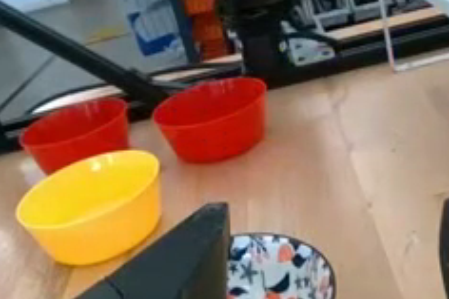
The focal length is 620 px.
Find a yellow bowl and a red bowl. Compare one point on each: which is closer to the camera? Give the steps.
Yellow bowl: at (80, 233), depth: about 45.7 cm
Red bowl: at (227, 124), depth: about 58.9 cm
Compare the depths: 45.7 < 58.9
Closer: yellow bowl
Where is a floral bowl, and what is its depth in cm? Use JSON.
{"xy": [278, 271], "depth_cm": 34.4}
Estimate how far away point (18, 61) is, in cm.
387.2
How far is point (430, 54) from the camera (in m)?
0.722
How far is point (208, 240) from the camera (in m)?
0.088
